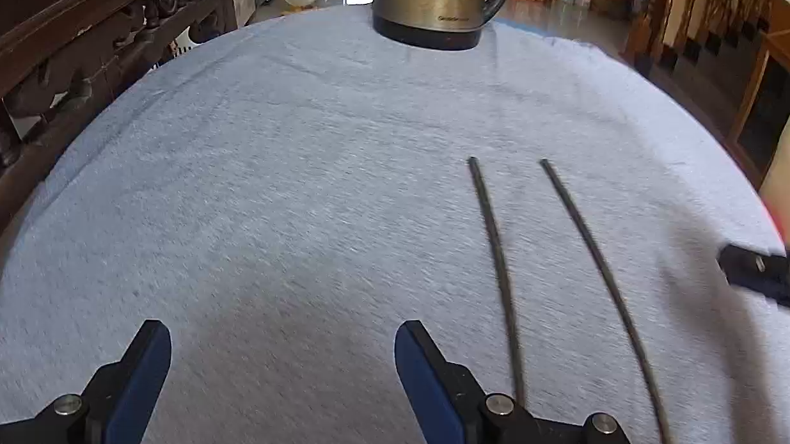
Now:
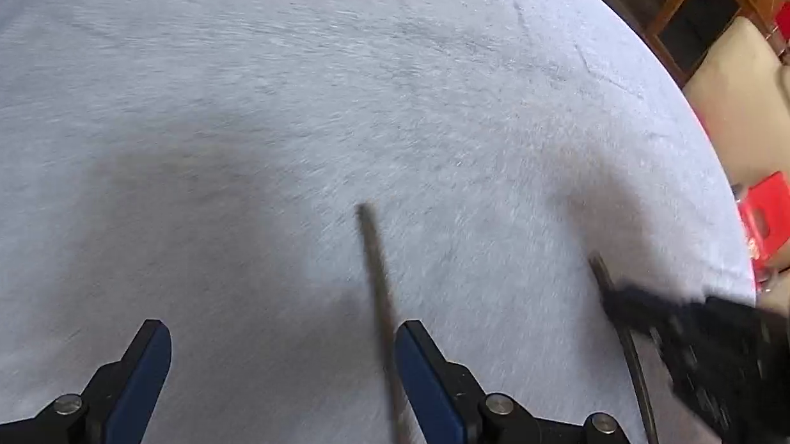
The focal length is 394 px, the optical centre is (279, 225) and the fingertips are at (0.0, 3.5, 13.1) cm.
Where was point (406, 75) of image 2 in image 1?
[494, 147]
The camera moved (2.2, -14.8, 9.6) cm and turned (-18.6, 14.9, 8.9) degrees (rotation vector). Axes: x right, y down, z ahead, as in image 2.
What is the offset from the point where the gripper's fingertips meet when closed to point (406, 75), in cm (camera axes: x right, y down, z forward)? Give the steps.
In image 1: (494, 147)
Lens distortion: too large to triangulate
Depth by eye ≈ 21.3 cm
Right of the camera ≈ 7.6 cm
Down from the camera ≈ -8.9 cm
Offset = (right, down, depth) - fingertips = (7.6, -8.9, 21.3) - (0.0, 3.5, 13.1) = (7.6, -12.4, 8.2) cm
Between the fingers? no
